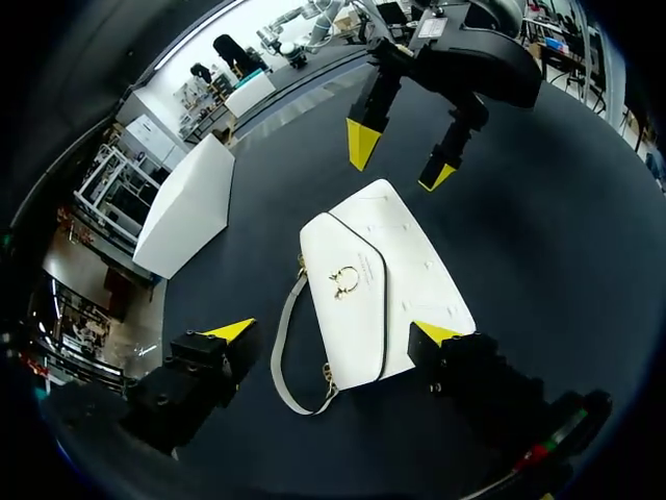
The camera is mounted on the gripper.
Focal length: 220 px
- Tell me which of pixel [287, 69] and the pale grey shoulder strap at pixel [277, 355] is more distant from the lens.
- pixel [287, 69]
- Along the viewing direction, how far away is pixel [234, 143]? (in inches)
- 34.6 inches
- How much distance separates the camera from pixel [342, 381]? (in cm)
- 17.0 centimetres
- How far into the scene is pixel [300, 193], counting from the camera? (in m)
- 0.416 metres
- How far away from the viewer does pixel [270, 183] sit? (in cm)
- 48.9 centimetres
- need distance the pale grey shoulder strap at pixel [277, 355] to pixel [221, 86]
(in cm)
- 515.4 centimetres
